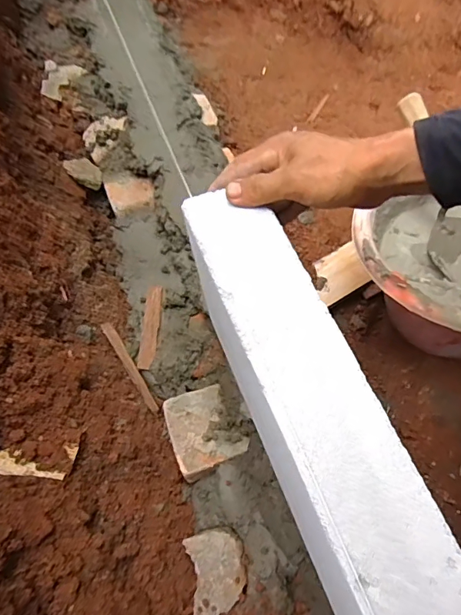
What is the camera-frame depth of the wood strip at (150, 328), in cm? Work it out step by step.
Opposite edges: (156, 286), (144, 370)
Actual size across the line of sight ~ 11.7 cm
Apparent size = sqrt((156 - 144)**2 + (370 - 286)**2) = 85 px
Focal length ~ 450 px
Distance from the camera = focal length * actual size / apparent size = 450 * 11.7 / 85 = 61.9 cm
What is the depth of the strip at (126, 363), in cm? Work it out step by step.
Opposite edges: (104, 323), (158, 412)
Actual size across the line of sight ~ 13.6 cm
Apparent size = sqrt((158 - 104)**2 + (412 - 323)**2) = 104 px
Distance from the camera = focal length * actual size / apparent size = 450 * 13.6 / 104 = 58.8 cm
